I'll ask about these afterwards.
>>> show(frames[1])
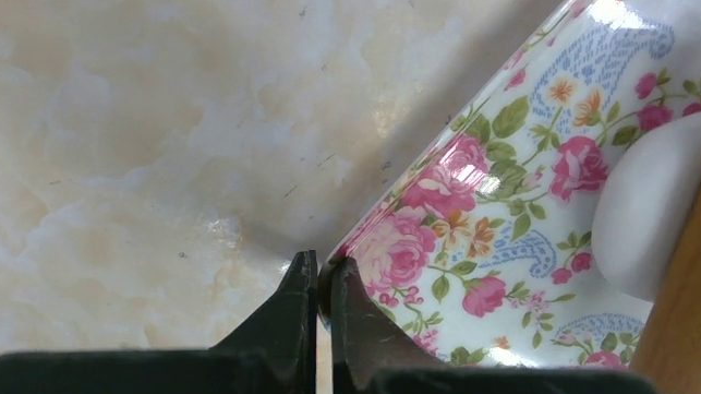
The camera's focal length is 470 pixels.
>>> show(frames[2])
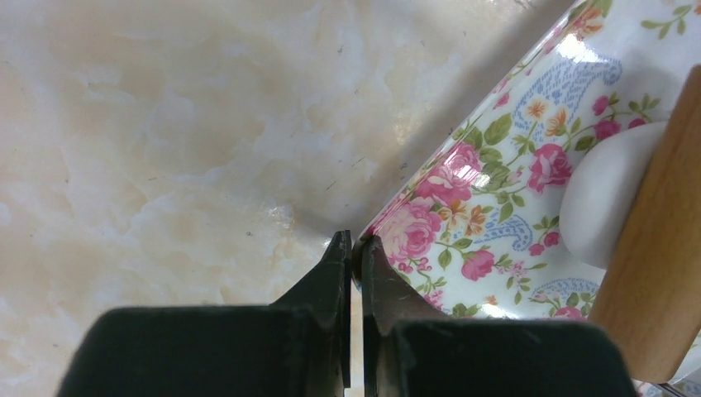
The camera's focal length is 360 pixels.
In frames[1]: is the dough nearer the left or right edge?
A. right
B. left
A. right
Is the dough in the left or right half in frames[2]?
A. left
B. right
B. right
